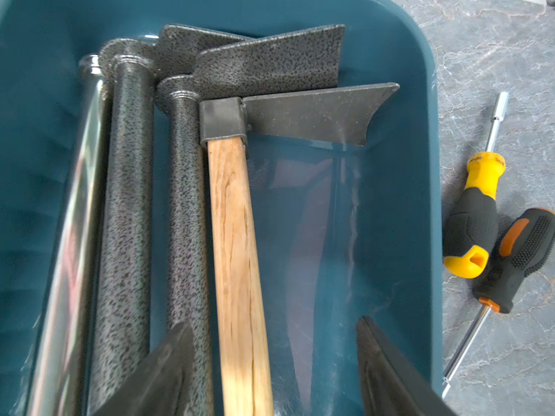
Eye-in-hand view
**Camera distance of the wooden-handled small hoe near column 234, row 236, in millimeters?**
142 mm

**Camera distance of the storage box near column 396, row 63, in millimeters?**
180 mm

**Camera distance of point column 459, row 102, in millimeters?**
256 mm

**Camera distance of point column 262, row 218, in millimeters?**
197 mm

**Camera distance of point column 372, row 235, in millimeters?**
186 mm

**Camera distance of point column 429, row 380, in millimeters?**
128 mm

